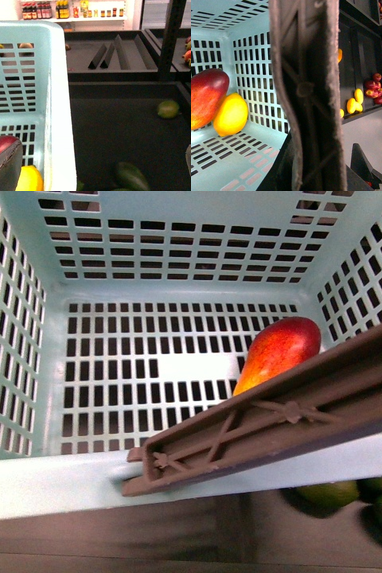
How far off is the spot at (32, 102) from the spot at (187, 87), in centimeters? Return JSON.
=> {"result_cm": 67.7}
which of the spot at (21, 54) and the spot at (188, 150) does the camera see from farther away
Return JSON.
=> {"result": "spot at (21, 54)"}
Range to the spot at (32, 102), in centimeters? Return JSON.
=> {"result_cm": 38.3}
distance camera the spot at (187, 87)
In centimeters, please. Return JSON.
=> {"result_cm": 83.8}
